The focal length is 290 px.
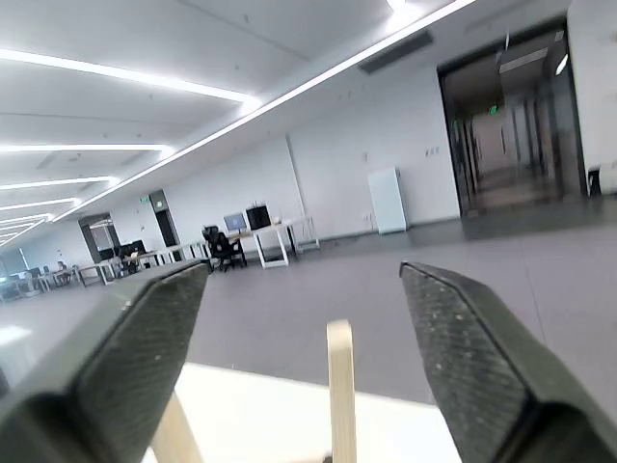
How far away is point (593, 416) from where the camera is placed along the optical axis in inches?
1.77

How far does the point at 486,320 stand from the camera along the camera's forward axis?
6.1cm

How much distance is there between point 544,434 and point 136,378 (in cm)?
7.7

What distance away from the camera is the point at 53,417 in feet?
0.155

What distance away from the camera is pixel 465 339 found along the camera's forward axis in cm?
6.4

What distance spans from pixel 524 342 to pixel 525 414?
0.014 meters

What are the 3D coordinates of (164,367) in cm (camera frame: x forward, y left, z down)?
(7.0, 3.4, 2.9)

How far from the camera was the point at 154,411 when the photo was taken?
0.066m

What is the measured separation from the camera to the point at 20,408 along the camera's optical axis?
4.5 cm

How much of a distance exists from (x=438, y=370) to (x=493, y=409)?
0.018m

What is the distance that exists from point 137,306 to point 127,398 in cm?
1.8

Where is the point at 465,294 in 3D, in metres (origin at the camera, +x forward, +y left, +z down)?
(0.067, -0.036, 0.011)

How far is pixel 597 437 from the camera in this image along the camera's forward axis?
0.142ft

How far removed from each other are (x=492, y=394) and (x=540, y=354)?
0.039 ft

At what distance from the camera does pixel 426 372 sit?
3.22 inches

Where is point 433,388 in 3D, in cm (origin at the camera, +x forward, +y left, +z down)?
(7.8, -3.4, 3.7)

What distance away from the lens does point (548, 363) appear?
0.054 meters
